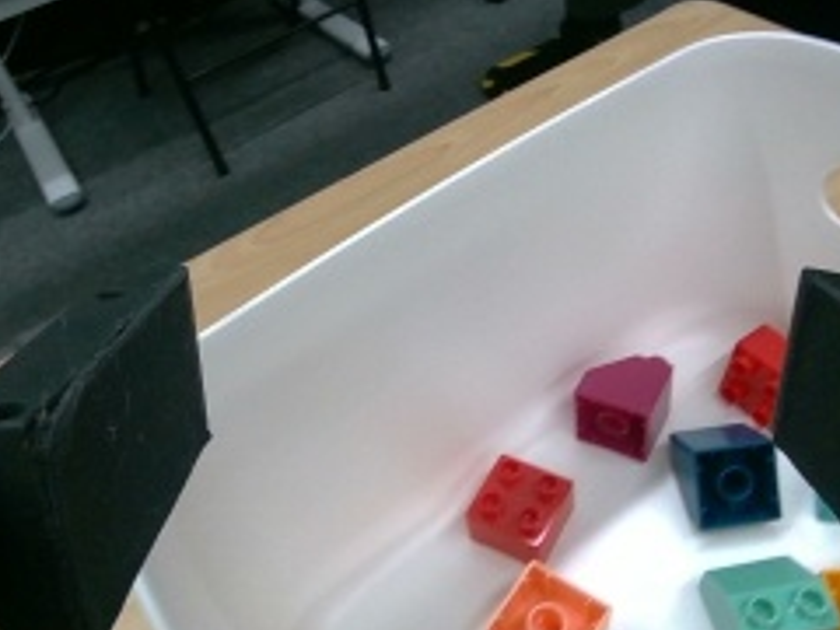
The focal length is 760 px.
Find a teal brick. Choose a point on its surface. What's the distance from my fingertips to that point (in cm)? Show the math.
Where the fingertips would meet: at (477, 307), depth ≈ 10.8 cm
Teal brick: at (771, 607), depth ≈ 24.2 cm
Ahead = object depth − fingertip depth = 24.2 − 10.8 = 13.4 cm
Right of the fingertips ≈ 10.0 cm
Down from the fingertips ≈ 9.0 cm
Total distance = √(ahead² + right² + down²) = √(13.4² + 10.0² + 9.0²) = 19.0 cm
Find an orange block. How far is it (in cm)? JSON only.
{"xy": [544, 628], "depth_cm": 26.1}
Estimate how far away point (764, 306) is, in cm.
32.8
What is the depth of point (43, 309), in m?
1.437
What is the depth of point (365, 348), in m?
0.234
